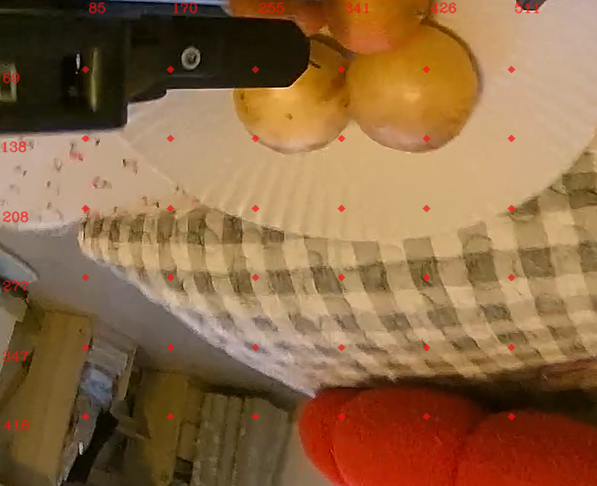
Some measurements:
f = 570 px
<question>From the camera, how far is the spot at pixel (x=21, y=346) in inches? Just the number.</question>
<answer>78.6</answer>
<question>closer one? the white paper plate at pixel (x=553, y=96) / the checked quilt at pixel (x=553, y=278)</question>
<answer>white paper plate</answer>
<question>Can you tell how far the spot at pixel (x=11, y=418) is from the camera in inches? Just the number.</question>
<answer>73.1</answer>
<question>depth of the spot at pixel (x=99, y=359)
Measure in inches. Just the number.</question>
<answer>76.8</answer>
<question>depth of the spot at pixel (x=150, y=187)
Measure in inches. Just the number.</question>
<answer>14.6</answer>
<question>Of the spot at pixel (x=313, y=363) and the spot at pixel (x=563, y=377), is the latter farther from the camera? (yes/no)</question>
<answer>No.</answer>
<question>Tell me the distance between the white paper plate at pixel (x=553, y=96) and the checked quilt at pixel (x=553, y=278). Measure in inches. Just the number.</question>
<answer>4.5</answer>
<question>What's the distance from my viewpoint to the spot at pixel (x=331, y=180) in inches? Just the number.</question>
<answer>10.8</answer>
